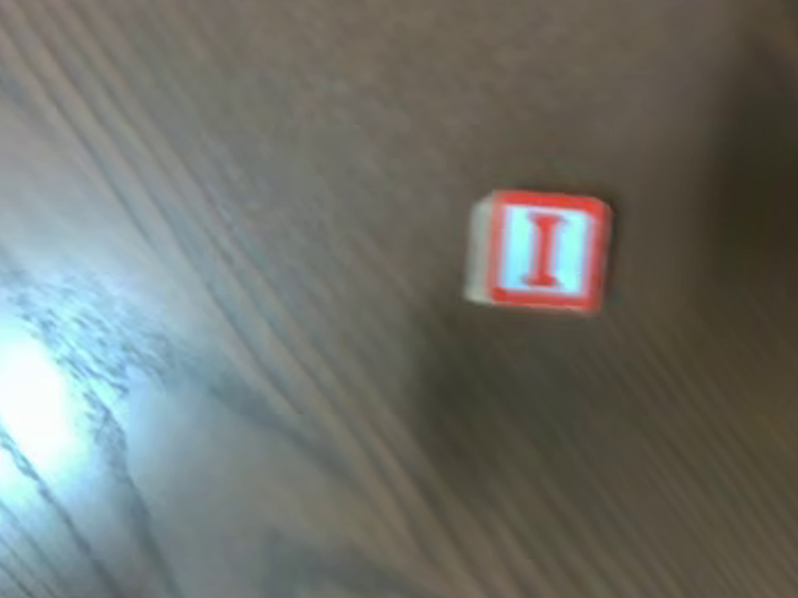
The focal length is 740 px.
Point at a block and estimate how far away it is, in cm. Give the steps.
Location: (536, 232)
Edge pixels: (533, 306), (543, 193)
Size in pixels = sqrt((543 - 533)^2 + (306 - 193)^2) = 113 px
Real size ≈ 2.9 cm
Distance from the camera = focal length * real size / size in pixels = 740 * 2.9 / 113 = 19.0 cm
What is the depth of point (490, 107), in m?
0.217
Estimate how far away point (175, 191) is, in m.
0.218
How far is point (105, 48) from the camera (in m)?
0.212
